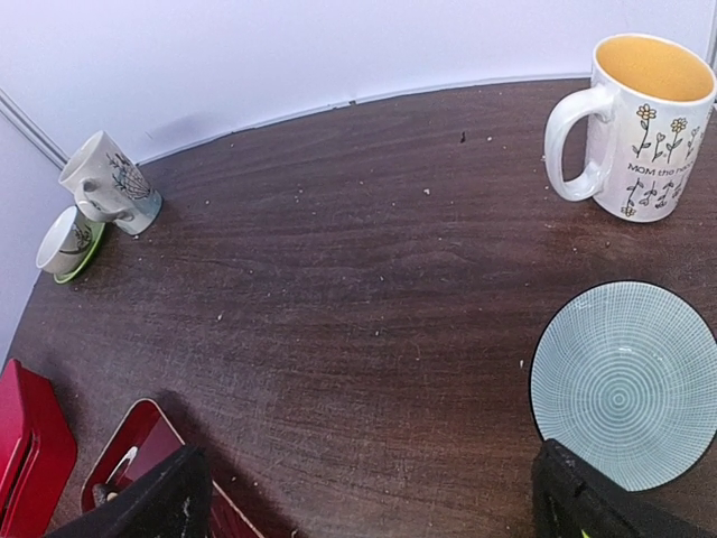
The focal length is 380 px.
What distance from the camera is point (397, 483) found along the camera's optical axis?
216 mm

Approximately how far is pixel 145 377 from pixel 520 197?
0.40 m

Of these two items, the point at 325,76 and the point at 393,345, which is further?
the point at 325,76

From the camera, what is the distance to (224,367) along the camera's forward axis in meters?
0.31

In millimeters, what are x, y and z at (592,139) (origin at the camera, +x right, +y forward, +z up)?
(163, 228, 91)

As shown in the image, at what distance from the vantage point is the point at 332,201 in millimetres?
368

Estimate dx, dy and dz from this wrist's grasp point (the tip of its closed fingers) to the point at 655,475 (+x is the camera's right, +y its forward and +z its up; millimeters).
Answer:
(134, 29, -43)

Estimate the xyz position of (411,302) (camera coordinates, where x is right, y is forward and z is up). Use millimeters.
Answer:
(35, 282, -27)

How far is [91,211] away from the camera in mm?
374

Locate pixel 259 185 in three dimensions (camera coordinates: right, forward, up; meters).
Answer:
(-0.123, 0.427, 0.094)

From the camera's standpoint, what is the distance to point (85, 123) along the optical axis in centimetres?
57.6

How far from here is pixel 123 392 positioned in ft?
1.11

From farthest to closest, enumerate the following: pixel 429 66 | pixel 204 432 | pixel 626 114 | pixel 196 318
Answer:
pixel 429 66 > pixel 196 318 > pixel 204 432 > pixel 626 114

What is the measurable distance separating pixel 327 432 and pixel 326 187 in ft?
0.78

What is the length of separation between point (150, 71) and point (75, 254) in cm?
30.5

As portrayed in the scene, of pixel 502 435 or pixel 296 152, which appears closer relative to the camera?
pixel 502 435

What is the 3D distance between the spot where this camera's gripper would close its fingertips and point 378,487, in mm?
155

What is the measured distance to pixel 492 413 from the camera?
220 millimetres

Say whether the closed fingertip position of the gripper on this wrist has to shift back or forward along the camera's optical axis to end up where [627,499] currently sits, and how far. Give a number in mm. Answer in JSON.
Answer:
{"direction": "back", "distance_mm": 37}

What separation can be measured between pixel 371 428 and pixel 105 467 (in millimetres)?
279

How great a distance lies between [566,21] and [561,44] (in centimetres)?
2.9

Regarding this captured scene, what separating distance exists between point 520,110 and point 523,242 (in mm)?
166

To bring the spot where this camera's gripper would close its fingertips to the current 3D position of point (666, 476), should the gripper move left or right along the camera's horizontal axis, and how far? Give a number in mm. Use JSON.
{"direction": "right", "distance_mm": 137}

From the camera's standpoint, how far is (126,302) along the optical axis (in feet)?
1.35

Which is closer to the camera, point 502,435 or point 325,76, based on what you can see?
point 502,435

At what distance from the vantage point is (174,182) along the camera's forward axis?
1.694 ft

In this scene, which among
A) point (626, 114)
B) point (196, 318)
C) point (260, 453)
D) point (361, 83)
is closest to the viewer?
point (626, 114)
